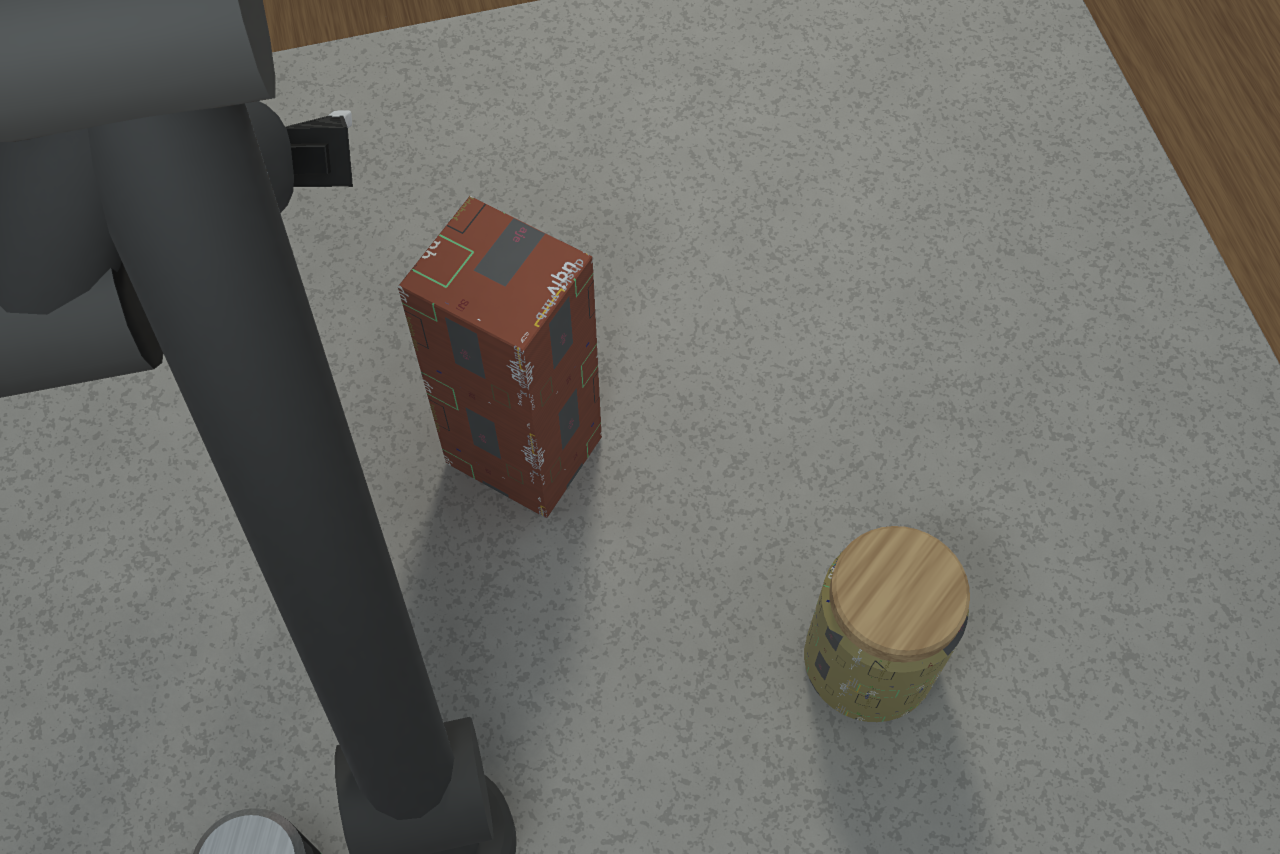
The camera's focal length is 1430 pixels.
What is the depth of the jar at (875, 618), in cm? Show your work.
True size ≈ 7.3 cm
Edges: (822, 586), (947, 661)
Apparent size = √((947 - 822)² + (661 - 586)²) = 146 px
Distance = focal length × true size / apparent size = 1430 × 7.3 / 146 = 71.5 cm
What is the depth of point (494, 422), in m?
0.793
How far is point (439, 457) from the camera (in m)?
0.895
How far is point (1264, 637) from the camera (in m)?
0.841
